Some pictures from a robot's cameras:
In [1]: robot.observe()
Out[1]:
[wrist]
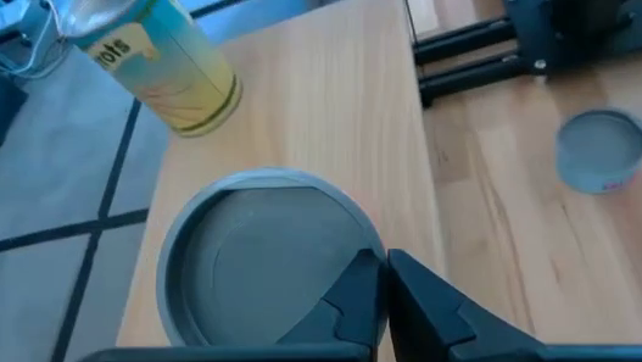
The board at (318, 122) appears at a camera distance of 26 centimeters.
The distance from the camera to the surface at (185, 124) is 29 centimeters.
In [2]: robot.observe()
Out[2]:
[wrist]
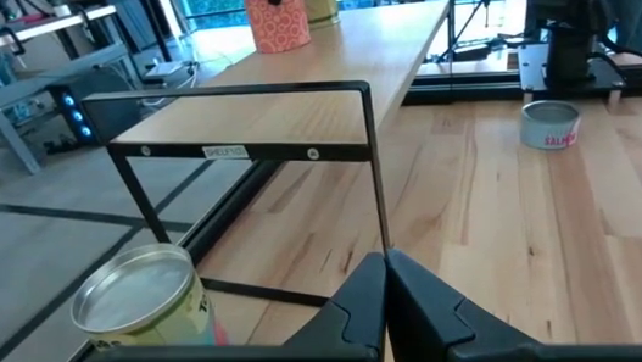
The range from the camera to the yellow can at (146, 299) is 22 centimeters.
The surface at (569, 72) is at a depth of 52 centimeters.
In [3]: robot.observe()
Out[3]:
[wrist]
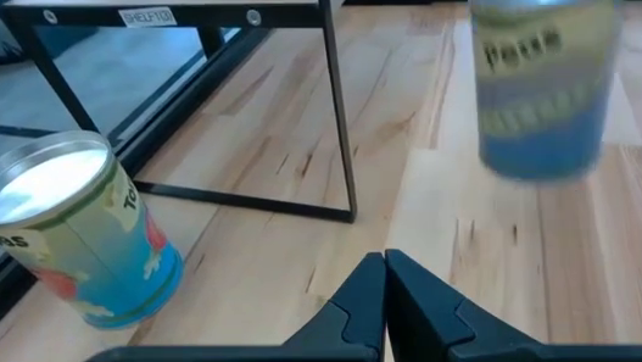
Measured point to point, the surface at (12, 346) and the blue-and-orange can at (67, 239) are 11 centimeters apart.
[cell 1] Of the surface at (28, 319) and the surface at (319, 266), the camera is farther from the surface at (28, 319).
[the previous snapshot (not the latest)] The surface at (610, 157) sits 40 centimeters from the camera.
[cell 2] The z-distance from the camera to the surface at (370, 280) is 8 centimeters.
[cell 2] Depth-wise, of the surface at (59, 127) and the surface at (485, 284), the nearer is the surface at (485, 284).
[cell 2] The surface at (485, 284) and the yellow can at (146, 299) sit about 24 centimeters from each other.
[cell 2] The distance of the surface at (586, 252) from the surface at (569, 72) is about 32 centimeters.
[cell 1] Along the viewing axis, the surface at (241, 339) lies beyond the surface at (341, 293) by 4 centimeters.
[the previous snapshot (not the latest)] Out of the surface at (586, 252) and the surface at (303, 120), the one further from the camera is the surface at (586, 252).
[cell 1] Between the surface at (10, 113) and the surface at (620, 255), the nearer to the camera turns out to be the surface at (620, 255).
